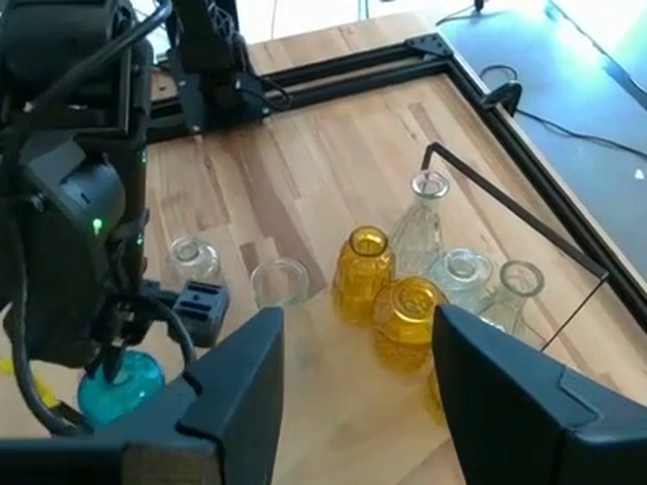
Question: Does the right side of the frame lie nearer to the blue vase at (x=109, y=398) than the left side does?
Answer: no

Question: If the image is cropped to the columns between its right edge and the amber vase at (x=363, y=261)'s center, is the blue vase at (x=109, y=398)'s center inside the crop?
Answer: no

